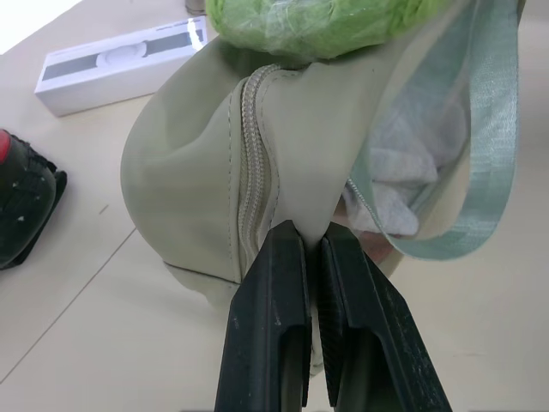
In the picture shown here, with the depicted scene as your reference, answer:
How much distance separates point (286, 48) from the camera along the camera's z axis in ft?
0.320

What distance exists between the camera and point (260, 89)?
0.322ft

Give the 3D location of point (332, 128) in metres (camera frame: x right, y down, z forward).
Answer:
(0.015, -0.020, 0.088)

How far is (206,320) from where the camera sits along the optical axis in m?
0.223

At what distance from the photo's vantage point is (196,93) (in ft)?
0.401

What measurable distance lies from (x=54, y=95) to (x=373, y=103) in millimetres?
382

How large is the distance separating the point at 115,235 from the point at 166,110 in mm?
188

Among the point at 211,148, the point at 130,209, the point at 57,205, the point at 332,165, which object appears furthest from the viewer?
the point at 57,205

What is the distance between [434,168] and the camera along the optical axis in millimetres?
223

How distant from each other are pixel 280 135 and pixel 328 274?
4.1 cm

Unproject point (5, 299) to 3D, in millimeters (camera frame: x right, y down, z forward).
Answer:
(-208, 70, 258)

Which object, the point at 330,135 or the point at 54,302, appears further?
the point at 54,302

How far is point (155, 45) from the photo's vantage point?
0.362m

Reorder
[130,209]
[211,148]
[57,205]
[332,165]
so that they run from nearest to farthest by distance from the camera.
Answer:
[332,165]
[211,148]
[130,209]
[57,205]

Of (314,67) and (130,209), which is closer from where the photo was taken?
(314,67)

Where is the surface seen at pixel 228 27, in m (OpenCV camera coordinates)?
(-0.014, -0.054, 0.101)

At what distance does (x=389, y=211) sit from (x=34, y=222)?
0.256m

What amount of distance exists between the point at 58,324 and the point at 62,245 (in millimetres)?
71

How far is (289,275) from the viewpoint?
0.069 m

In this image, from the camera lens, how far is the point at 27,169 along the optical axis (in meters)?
0.256

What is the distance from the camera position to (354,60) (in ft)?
0.310

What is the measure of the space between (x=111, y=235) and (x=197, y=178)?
0.202 meters
